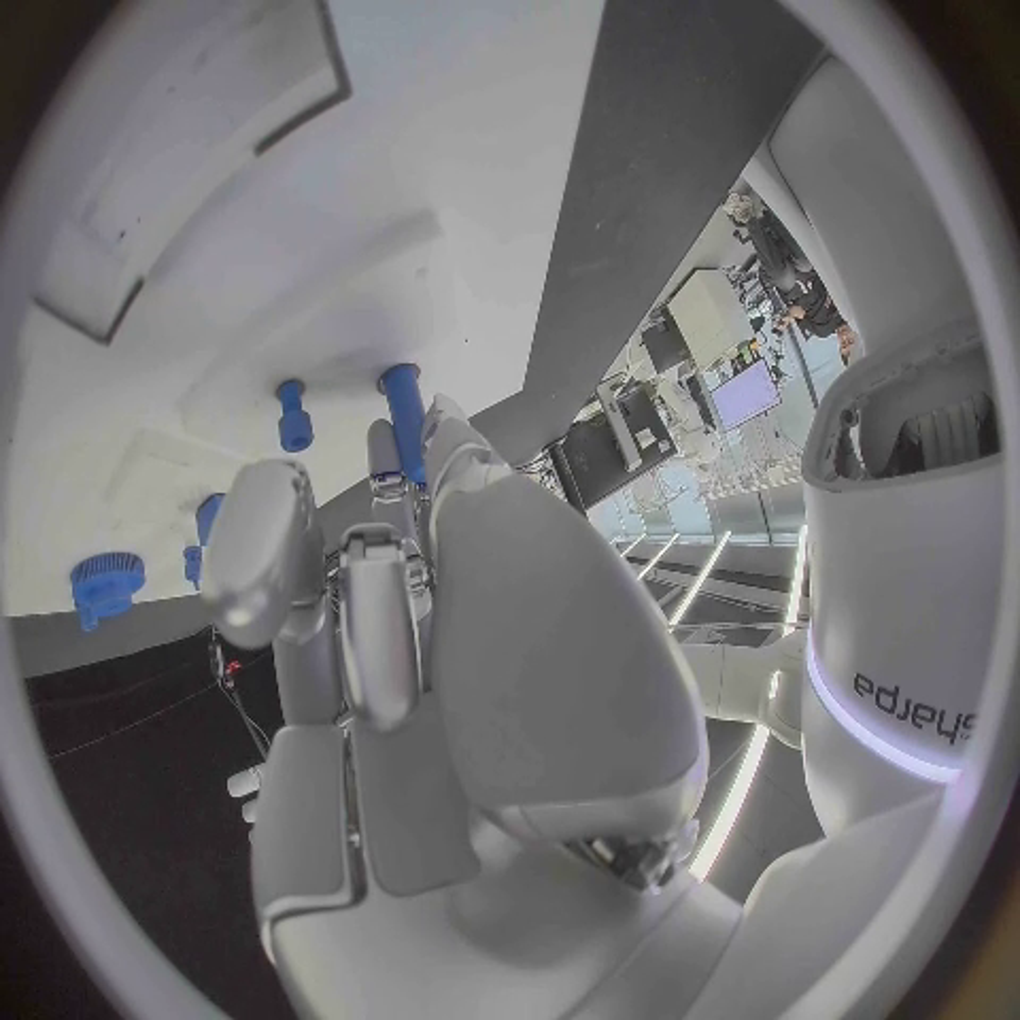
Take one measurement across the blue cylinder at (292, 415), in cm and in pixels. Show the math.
Real size ≈ 2.2 cm
Edge pixels: (286, 383), (299, 450)
Apparent size = √((299 - 286)² + (450 - 383)²) = 68 px
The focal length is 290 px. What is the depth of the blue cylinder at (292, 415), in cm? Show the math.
Distance = focal length × real size / apparent size = 290 × 2.2 / 68 = 9.4 cm
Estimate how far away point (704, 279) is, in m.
1.568
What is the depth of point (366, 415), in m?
0.144
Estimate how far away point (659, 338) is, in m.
2.264
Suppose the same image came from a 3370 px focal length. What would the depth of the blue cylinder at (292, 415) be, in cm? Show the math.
Distance = focal length × real size / apparent size = 3370 × 2.2 / 68 = 109.0 cm
